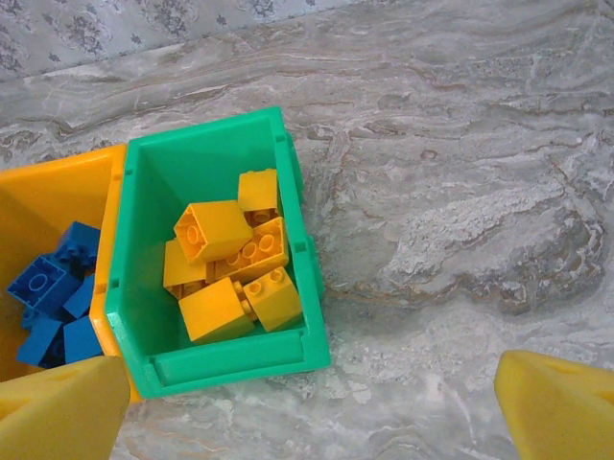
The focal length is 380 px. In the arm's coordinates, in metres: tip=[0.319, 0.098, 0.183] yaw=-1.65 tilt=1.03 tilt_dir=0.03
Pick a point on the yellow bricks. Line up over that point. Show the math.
Yellow bricks: at (216, 244)
Spot straight below the gripper: (361, 432)
Error right in the picture ≈ -0.081 m
Error up in the picture ≈ 0.107 m
Picture right, in the arm's axes = (cos(yaw), sin(yaw)) = (cos(-1.65), sin(-1.65)) = (-0.079, -0.997)
Picture up, in the arm's axes = (-sin(yaw), cos(yaw)) = (0.997, -0.079)
Move = error right * picture right + error up * picture up = -0.081 * (-0.079, -0.997) + 0.107 * (0.997, -0.079) = (0.113, 0.072) m
New position = tip + move = (0.319, 0.098) + (0.113, 0.072) = (0.432, 0.170) m
Length of the move = sqrt(0.113^2 + 0.072^2) = 0.134 m
Lined up before the move (within 0.02 m)? 0.134 >= 0.02, so no
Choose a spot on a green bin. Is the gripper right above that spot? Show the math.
Green bin: at (153, 192)
Spot straight below the gripper: (361, 432)
Error right in the picture ≈ -0.138 m
Error up in the picture ≈ 0.162 m
Picture right, in the arm's axes = (cos(yaw), sin(yaw)) = (cos(-1.65), sin(-1.65)) = (-0.079, -0.997)
Picture up, in the arm's axes = (-sin(yaw), cos(yaw)) = (0.997, -0.079)
Move = error right * picture right + error up * picture up = -0.138 * (-0.079, -0.997) + 0.162 * (0.997, -0.079) = (0.172, 0.125) m
New position = tip + move = (0.319, 0.098) + (0.172, 0.125) = (0.491, 0.223) m
Length of the move = sqrt(0.172^2 + 0.125^2) = 0.213 m
Lined up (within 0.02 m)? 0.213 >= 0.02, so no
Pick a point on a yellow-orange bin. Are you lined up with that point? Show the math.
Yellow-orange bin: at (48, 192)
Spot straight below the gripper: (361, 432)
Error right in the picture ≈ -0.230 m
Error up in the picture ≈ 0.172 m
Picture right, in the arm's axes = (cos(yaw), sin(yaw)) = (cos(-1.65), sin(-1.65)) = (-0.079, -0.997)
Picture up, in the arm's axes = (-sin(yaw), cos(yaw)) = (0.997, -0.079)
Move = error right * picture right + error up * picture up = -0.230 * (-0.079, -0.997) + 0.172 * (0.997, -0.079) = (0.190, 0.216) m
New position = tip + move = (0.319, 0.098) + (0.190, 0.216) = (0.509, 0.314) m
Length of the move = sqrt(0.190^2 + 0.216^2) = 0.288 m
Lined up (within 0.02 m)? 0.288 >= 0.02, so no
